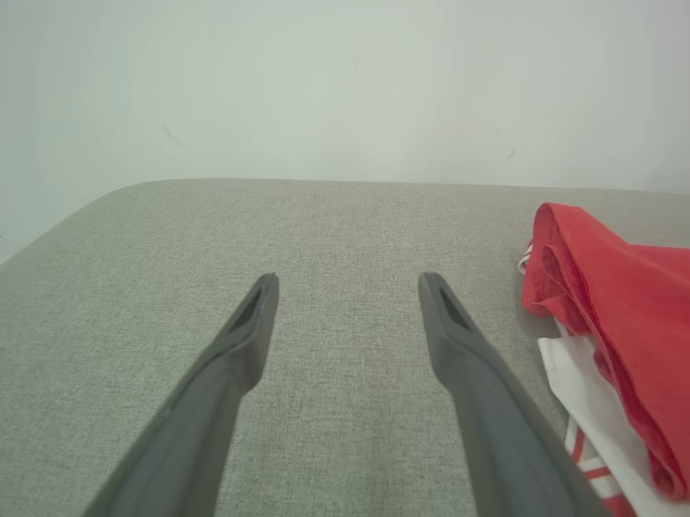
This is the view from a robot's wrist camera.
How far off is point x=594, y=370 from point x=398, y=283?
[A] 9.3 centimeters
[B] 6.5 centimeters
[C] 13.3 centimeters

C

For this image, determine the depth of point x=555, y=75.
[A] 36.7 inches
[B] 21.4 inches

B

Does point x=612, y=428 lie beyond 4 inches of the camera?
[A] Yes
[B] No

A

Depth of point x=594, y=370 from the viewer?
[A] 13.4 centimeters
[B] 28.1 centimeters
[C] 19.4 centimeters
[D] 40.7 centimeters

C

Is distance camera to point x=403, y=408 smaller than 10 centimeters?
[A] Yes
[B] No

B

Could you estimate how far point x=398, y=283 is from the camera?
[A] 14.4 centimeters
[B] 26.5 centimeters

B

